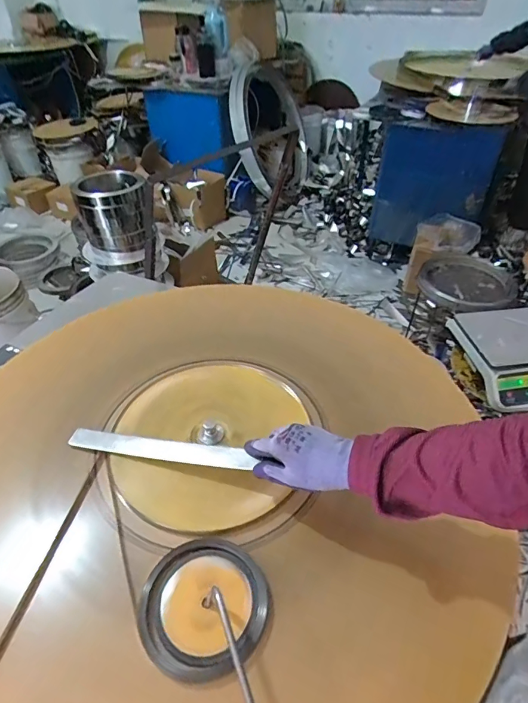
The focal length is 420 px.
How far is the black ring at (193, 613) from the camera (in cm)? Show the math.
Edges: (203, 538), (203, 684)
Actual span ≈ 16.2 cm
Span in the image = 684 − 538 = 146 px
Distance = focal length × actual span / span in the image = 420 × 16.2 / 146 = 46.6 cm
